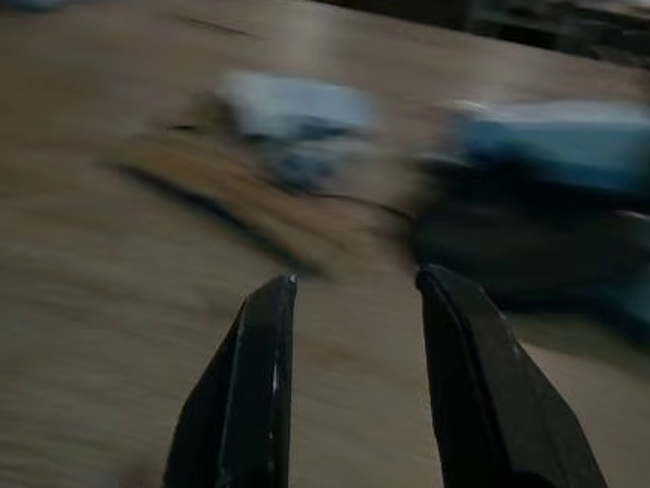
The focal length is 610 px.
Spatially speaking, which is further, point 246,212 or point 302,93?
point 302,93

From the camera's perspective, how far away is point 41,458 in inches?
6.97

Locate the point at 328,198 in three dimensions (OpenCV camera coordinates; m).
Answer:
(0.001, -0.024, 0.320)

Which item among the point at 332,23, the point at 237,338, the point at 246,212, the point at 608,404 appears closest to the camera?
the point at 237,338

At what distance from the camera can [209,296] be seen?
245 millimetres

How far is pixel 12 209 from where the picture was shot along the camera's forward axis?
280mm

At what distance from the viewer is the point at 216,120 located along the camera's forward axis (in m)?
0.395

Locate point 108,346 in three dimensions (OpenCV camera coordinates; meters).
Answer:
(-0.076, 0.035, 0.217)

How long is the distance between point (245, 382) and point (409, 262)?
20.9 centimetres

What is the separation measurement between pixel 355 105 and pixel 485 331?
1.155ft

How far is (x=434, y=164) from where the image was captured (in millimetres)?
369

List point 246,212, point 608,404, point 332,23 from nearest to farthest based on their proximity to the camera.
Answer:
point 608,404
point 246,212
point 332,23

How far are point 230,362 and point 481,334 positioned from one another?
0.110ft

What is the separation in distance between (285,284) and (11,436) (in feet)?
0.418

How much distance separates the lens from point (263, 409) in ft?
0.242

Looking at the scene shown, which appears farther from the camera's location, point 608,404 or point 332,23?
point 332,23

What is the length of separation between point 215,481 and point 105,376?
15.3cm

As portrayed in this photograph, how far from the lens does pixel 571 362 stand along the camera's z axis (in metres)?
0.239

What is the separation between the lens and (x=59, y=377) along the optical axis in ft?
0.664

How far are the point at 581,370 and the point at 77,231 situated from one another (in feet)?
0.705

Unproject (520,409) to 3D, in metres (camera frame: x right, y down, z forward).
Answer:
(0.023, 0.019, 0.074)

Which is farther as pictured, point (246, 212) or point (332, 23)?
point (332, 23)

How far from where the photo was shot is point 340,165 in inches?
13.93
